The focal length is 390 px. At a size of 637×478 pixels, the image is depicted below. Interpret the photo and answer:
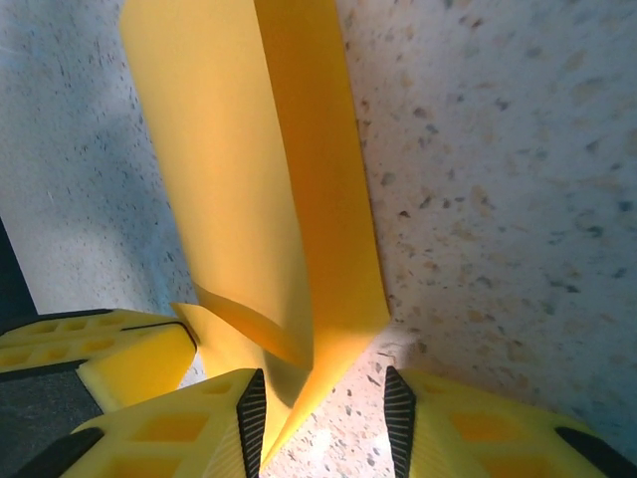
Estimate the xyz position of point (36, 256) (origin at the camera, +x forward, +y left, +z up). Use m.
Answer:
(0.428, 0.315, -0.015)

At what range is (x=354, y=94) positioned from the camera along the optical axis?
0.08 metres

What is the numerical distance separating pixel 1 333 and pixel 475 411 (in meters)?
0.16

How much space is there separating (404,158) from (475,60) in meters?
0.02

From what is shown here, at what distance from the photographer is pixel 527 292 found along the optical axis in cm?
6.9

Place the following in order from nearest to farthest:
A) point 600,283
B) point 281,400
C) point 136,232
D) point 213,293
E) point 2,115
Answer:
point 600,283, point 281,400, point 213,293, point 136,232, point 2,115

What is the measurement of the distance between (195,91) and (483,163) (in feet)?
0.25

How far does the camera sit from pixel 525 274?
2.69 inches

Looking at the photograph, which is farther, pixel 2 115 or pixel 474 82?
pixel 2 115

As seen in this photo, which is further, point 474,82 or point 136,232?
point 136,232

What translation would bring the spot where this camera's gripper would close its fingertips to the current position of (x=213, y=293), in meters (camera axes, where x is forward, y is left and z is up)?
(0.045, 0.039, 0.017)

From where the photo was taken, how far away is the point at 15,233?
485 mm

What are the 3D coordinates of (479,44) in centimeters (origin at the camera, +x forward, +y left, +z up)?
(6.2, -2.6, 3.2)

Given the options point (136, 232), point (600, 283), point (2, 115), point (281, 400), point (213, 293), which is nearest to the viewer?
point (600, 283)

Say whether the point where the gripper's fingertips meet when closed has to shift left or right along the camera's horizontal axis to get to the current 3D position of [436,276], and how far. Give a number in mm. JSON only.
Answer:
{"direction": "right", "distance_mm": 23}

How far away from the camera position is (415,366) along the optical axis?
3.63 inches

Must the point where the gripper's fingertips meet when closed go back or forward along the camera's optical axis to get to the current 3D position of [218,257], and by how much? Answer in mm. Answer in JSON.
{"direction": "forward", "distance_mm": 32}

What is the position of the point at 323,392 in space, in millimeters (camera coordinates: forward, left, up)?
(105, -1, -40)

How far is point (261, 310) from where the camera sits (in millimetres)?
112

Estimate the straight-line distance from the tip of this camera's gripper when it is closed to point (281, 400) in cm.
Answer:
1.9

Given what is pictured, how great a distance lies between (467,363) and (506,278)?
0.073 ft

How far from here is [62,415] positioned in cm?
11.3

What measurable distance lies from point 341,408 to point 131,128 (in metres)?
0.14

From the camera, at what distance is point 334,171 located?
0.08 meters

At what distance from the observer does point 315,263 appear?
0.283ft

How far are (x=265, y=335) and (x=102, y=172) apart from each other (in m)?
0.15

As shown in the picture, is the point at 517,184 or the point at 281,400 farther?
the point at 281,400
